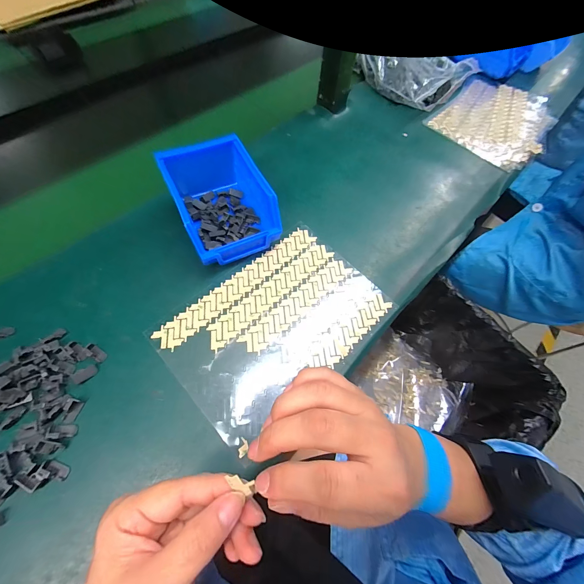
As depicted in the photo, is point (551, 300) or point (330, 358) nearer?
point (330, 358)

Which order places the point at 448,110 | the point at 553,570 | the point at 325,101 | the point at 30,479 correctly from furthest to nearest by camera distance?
the point at 448,110
the point at 325,101
the point at 30,479
the point at 553,570

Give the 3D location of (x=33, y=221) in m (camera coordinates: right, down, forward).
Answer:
(-0.375, -0.102, 0.396)

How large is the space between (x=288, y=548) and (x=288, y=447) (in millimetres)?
266

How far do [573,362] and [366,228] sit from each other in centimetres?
128.1

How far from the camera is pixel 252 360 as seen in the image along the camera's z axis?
30.5 cm

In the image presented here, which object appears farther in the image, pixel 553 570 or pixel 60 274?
pixel 60 274

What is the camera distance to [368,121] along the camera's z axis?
1.691 feet

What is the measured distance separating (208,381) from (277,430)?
166 mm

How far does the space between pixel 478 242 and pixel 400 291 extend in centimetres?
45.8

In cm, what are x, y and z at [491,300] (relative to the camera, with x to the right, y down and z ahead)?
(52.5, 2.2, 71.7)

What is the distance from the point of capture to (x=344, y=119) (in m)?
0.508

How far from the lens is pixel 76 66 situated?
0.592 m

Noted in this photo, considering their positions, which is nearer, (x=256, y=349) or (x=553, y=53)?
(x=256, y=349)

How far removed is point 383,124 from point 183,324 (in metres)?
0.507

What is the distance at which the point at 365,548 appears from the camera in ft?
0.939

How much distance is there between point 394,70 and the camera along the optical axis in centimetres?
54.0

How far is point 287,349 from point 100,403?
19.7 cm

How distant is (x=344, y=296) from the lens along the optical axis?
348 mm

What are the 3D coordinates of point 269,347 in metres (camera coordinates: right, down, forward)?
(-0.026, 0.064, 0.313)

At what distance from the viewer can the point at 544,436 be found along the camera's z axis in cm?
42.7

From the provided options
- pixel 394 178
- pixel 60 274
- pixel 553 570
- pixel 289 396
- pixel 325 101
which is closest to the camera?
pixel 289 396

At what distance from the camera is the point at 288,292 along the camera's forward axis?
344 mm
